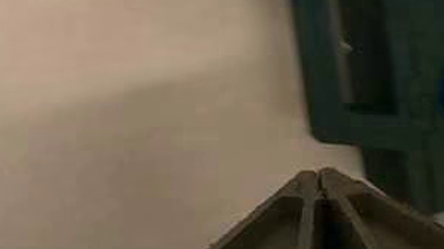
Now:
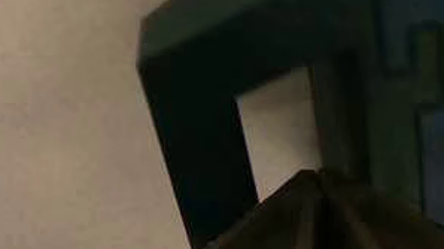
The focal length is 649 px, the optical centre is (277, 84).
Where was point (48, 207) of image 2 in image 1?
[172, 65]
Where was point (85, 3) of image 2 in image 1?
out of view
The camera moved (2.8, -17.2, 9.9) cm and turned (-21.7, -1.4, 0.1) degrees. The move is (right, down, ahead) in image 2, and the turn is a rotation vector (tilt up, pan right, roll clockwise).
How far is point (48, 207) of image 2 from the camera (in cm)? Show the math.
In image 1: (172, 65)
Lens distortion: small
Without the rotation = (172, 65) rotated by (21.7, 1.4, -0.1) degrees = (180, -196)
Parallax in y = -196 − 207 = -403 px
Pixels from centre = -196 − 84 = -280 px
Depth = (focal length × move down − pixels from centre × move ahead) ÷ parallax = (649 × (-17.2) − (-280) × 9.9) ÷ (-403) = (-11162.8 − (-2772)) ÷ (-403) = -8390.8 ÷ (-403) = 20.8 cm
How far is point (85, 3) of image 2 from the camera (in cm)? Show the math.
In image 1: out of view, so can't triangulate
Estimated depth ≈ 17.8 cm
